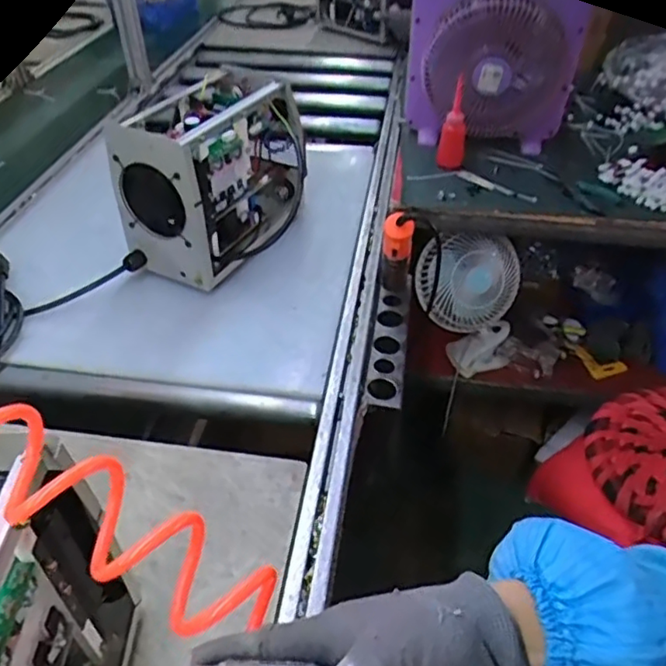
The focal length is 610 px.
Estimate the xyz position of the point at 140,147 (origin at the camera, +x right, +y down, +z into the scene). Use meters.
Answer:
(-0.257, -0.247, 0.812)

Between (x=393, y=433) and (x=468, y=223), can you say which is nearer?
(x=468, y=223)

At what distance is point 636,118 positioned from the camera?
1.293 meters

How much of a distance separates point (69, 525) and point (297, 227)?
72.9cm

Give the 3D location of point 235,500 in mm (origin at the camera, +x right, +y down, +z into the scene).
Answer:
(-105, 180, 656)

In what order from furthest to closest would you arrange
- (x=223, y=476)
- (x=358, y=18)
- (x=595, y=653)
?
(x=358, y=18)
(x=223, y=476)
(x=595, y=653)

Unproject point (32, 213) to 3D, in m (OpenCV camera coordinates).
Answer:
(-0.536, -0.214, 1.086)

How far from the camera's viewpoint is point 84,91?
1561 millimetres

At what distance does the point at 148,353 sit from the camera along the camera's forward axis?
875mm

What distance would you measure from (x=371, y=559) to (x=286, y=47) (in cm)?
176.5

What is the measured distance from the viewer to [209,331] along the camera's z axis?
35.53 inches

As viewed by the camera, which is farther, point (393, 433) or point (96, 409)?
point (393, 433)

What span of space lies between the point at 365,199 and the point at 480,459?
2.278ft

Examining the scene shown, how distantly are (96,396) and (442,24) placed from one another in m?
0.914

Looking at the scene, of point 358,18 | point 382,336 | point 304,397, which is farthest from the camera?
point 358,18

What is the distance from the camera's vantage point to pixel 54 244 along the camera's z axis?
100.5 centimetres

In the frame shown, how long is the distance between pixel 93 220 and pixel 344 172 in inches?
19.60

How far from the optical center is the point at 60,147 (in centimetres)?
132.9

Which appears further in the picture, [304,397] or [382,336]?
[382,336]

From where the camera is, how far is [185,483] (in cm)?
67.1

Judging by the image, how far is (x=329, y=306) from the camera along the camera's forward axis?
0.925 metres

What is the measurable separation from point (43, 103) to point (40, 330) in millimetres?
916

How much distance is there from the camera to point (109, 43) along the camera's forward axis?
1832 mm
